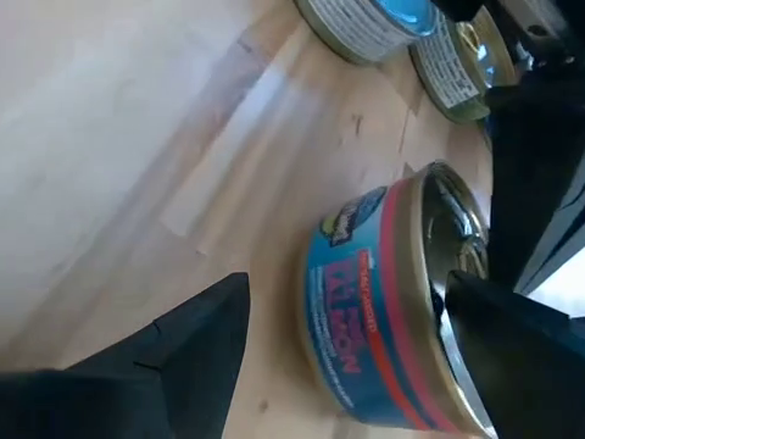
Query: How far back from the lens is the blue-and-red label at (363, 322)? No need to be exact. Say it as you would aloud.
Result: four inches
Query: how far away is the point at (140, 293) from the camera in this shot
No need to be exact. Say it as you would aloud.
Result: four inches
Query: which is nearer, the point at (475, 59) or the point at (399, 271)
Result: the point at (399, 271)
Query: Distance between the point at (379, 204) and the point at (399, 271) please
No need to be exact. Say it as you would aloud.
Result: one inch
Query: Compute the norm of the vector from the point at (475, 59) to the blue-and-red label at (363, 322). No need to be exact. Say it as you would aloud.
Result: eight inches
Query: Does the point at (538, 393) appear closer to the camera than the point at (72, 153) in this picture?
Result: yes
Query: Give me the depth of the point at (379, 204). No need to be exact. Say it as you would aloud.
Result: five inches
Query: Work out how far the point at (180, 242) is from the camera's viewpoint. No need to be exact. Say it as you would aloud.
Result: five inches
